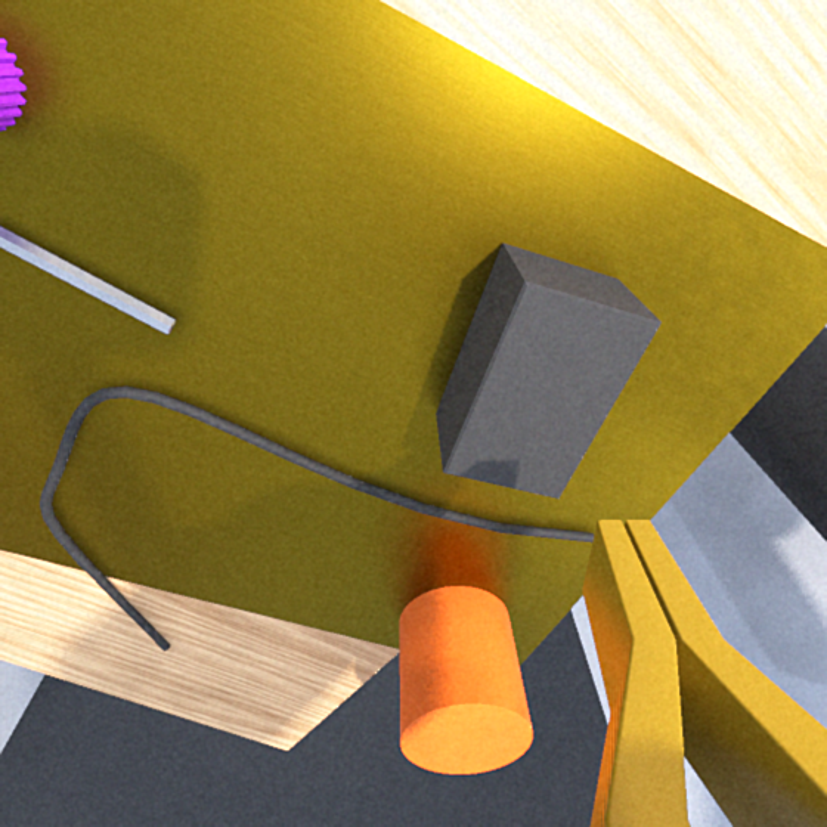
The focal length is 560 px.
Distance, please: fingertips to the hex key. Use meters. Measured from the fingertips, the hex key is 0.156 metres away.
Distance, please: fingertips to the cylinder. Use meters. Measured from the fingertips, the cylinder is 0.111 metres away.
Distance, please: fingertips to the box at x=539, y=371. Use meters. Measured from the fingertips, the box is 0.051 metres away.
